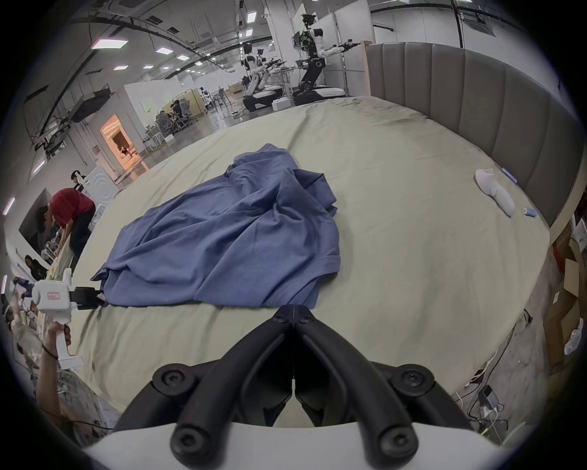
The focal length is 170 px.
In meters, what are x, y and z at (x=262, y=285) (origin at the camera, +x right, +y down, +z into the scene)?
(-0.037, 0.060, 0.201)

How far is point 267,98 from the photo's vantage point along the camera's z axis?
288.0 centimetres

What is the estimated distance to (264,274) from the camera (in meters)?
0.208

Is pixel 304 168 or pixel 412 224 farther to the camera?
pixel 304 168

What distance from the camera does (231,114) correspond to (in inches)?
130.47

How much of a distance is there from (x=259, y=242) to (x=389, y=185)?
9.75 inches

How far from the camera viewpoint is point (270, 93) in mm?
2847

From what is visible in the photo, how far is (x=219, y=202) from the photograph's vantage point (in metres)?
0.340

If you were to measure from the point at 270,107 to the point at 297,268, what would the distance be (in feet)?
12.850

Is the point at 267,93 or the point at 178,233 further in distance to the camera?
the point at 267,93

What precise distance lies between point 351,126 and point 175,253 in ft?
1.948

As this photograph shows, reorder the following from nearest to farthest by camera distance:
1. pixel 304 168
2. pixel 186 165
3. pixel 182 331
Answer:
pixel 182 331 < pixel 304 168 < pixel 186 165

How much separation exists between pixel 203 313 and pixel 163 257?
0.162 m

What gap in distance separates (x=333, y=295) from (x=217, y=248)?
180 millimetres

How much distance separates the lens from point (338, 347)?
0.205 ft

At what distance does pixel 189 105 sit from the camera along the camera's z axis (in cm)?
434.2

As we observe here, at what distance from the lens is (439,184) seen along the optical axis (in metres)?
0.254

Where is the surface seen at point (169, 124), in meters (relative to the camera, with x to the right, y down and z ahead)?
(-4.392, -3.929, 4.282)

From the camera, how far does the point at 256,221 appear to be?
0.808 ft

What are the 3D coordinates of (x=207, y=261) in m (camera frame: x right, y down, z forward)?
(-0.130, 0.040, 0.242)

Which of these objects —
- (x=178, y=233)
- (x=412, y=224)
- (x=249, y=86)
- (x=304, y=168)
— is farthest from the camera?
(x=249, y=86)

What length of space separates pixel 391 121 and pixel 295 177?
1.636ft

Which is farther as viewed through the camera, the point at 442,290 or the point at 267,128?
the point at 267,128
